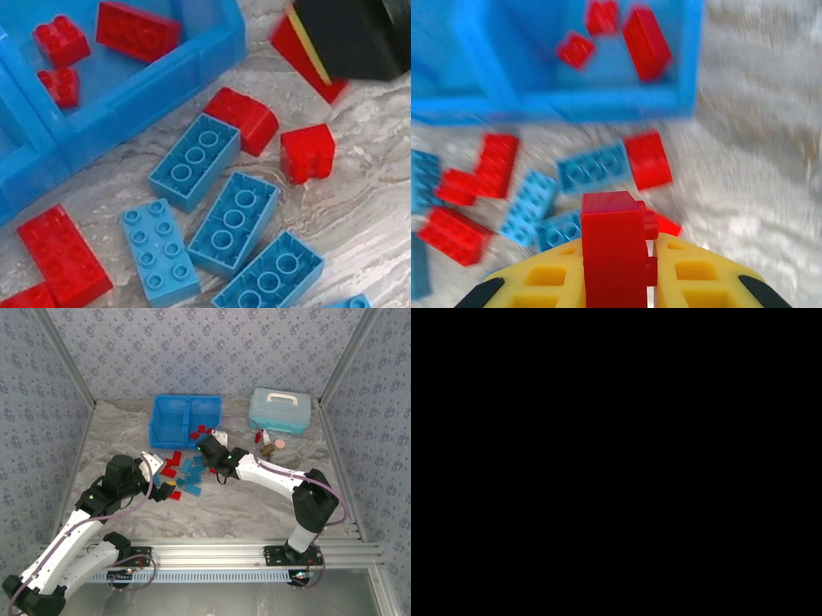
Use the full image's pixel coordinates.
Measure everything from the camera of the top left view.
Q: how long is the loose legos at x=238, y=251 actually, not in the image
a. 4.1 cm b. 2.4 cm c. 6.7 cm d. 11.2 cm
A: c. 6.7 cm
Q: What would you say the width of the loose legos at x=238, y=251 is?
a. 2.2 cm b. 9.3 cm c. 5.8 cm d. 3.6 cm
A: d. 3.6 cm
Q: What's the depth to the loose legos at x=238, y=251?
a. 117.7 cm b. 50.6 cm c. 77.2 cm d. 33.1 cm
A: d. 33.1 cm
